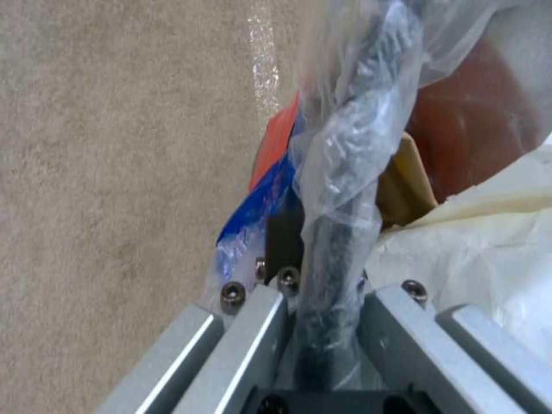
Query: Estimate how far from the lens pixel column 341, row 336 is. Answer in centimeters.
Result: 8.5 cm.
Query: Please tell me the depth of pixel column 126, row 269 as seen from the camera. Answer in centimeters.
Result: 38.2 cm.
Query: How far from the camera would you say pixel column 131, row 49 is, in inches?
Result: 17.5 in.
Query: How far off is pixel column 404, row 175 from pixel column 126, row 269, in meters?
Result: 0.362 m.
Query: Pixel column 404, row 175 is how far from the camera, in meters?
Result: 0.164 m.
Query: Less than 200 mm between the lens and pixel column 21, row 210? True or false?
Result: False.
